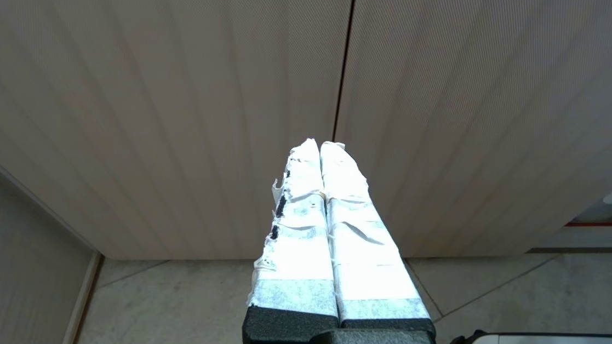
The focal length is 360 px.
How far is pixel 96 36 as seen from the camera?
0.954 feet

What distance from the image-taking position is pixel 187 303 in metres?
0.71

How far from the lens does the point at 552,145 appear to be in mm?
436

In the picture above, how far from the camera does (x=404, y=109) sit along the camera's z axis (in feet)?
1.22

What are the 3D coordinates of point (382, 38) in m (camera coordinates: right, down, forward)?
(0.063, -0.111, 0.303)

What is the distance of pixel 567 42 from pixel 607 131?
17.0cm

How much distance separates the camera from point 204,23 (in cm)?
28.4

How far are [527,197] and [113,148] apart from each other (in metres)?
0.57

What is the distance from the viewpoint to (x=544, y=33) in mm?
305

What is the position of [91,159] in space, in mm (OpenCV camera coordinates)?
(-265, -15, 429)

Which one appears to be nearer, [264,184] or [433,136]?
[433,136]

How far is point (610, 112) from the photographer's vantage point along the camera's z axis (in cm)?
38.9

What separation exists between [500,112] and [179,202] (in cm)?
42.7

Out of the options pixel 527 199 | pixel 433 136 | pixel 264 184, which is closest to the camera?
pixel 433 136

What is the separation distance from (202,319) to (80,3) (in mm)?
599

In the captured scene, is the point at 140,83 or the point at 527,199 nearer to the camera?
the point at 140,83

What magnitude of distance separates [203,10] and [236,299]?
590mm

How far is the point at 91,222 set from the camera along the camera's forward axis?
1.874 ft

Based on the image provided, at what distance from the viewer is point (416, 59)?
0.32 m

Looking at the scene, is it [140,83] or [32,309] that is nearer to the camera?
[140,83]

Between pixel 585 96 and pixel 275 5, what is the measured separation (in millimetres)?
322

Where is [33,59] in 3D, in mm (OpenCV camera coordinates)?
(-243, -100, 308)

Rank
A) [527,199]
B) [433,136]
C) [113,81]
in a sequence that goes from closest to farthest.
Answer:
[113,81] → [433,136] → [527,199]
